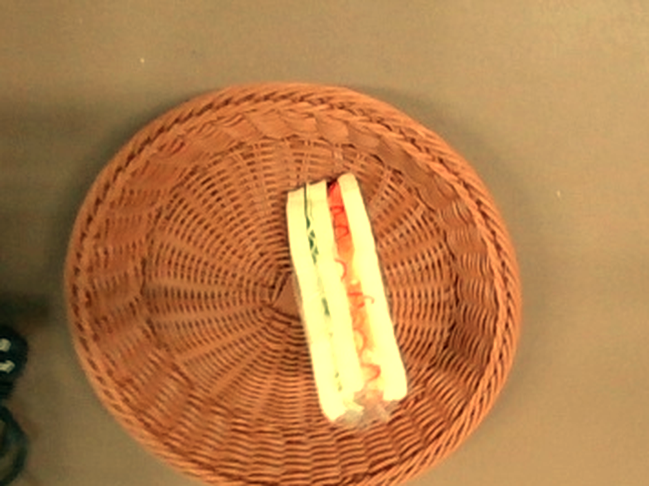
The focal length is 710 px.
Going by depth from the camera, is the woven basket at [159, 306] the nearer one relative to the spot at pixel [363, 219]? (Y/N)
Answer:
N
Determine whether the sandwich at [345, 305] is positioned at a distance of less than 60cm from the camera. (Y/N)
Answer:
Y
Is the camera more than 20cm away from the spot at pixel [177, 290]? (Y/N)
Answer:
Y
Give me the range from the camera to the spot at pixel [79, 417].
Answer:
54.9cm
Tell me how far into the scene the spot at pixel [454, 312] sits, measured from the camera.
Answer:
48.7cm
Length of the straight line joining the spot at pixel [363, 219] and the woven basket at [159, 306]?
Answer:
16.7cm
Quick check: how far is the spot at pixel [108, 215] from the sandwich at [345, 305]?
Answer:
15.9cm
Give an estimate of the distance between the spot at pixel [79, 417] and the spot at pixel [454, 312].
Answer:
29.9cm
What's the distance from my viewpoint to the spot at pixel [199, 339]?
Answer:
50.6cm
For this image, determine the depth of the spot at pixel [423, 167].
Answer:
42.9cm
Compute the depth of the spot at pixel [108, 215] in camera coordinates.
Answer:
45.0cm
